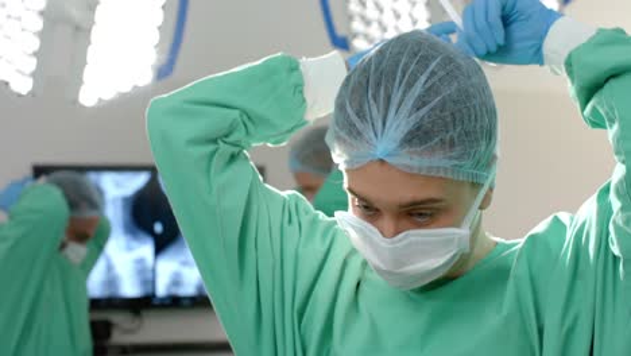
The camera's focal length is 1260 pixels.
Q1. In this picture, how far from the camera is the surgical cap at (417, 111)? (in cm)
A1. 162.8 cm

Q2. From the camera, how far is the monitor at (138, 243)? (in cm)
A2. 409.2 cm

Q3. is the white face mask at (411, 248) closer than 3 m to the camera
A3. yep

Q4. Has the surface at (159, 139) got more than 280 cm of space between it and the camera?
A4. nope

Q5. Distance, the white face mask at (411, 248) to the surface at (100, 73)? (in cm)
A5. 54.5 cm

